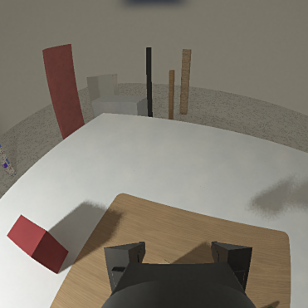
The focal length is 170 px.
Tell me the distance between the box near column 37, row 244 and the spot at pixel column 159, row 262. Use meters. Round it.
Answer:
0.18m
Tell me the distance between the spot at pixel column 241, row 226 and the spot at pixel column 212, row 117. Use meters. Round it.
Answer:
2.39m
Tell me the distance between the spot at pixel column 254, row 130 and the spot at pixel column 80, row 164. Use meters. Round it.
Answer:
2.36m
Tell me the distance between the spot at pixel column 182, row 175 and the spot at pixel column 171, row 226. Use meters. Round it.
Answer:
0.13m
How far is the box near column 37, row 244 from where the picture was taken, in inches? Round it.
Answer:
7in
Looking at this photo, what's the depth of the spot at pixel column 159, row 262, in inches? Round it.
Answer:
8in
